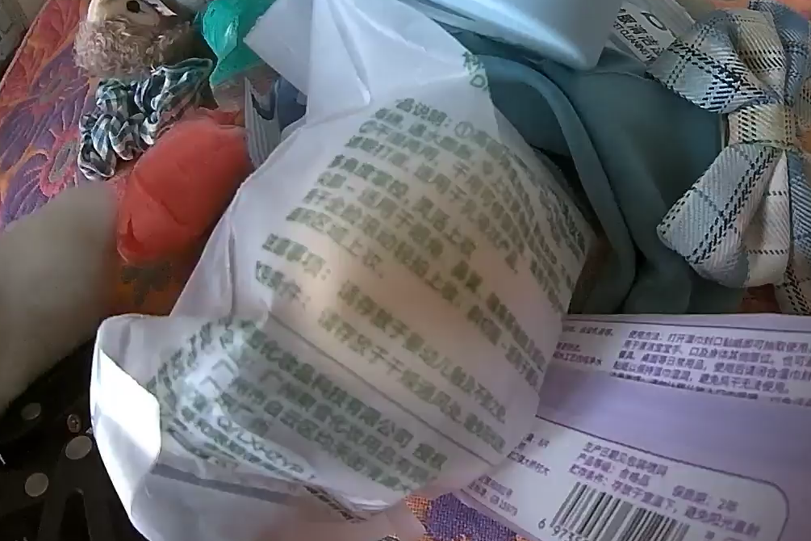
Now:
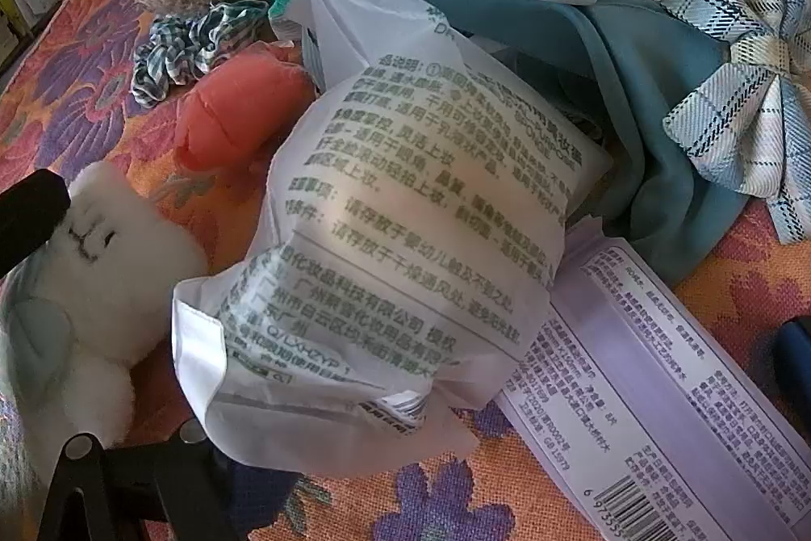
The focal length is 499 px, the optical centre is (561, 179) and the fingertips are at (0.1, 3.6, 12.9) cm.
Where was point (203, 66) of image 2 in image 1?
[148, 138]
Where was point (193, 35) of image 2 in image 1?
[138, 99]
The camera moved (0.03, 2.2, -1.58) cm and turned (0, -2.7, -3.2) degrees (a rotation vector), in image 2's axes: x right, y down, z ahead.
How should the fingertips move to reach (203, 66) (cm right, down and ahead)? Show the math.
Match in image 1: (148, 138)
Lens distortion: too large to triangulate
Estimated depth ≈ 15.5 cm
Right of the camera ≈ -14.0 cm
Down from the camera ≈ -4.4 cm
Offset = (right, down, depth) - fingertips = (-14.0, -4.4, 15.5) - (0.1, 3.6, 12.9) = (-14.1, -8.0, 2.6) cm
Would the fingertips close on that exact spot? no
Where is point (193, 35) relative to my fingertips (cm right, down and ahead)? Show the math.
Match in image 1: (138, 99)
Lens distortion: too large to triangulate
Estimated depth ≈ 16.0 cm
Right of the camera ≈ -15.4 cm
Down from the camera ≈ -6.0 cm
Offset = (right, down, depth) - fingertips = (-15.4, -6.0, 16.0) - (0.1, 3.6, 12.9) = (-15.5, -9.6, 3.1) cm
Would the fingertips close on that exact spot? no
